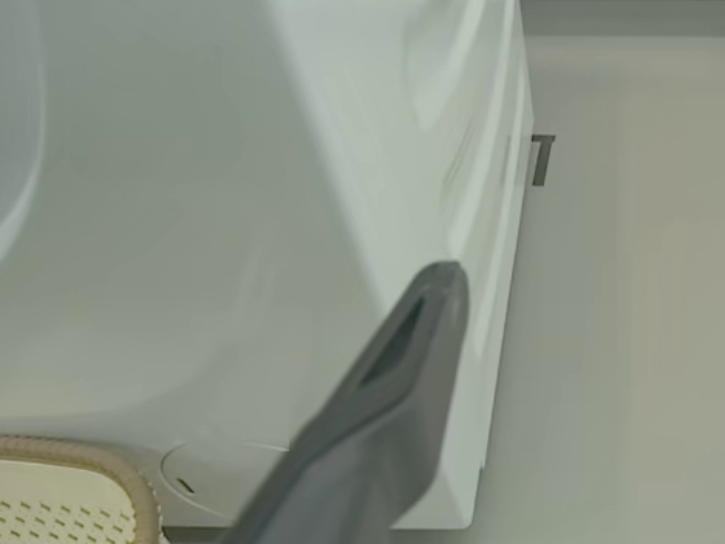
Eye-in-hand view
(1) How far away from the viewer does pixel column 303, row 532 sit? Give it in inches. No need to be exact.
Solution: That's 3 inches.
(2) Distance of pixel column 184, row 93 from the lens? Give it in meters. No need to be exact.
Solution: Depth: 0.27 meters.
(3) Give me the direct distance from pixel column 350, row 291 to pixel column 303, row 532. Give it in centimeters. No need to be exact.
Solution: Somewhere around 26 centimeters.
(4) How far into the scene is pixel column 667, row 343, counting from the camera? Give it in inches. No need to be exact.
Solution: Roughly 23 inches.
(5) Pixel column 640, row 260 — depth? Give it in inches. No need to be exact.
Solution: I'd estimate 25 inches.
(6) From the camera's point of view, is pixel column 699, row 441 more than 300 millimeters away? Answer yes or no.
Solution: Yes
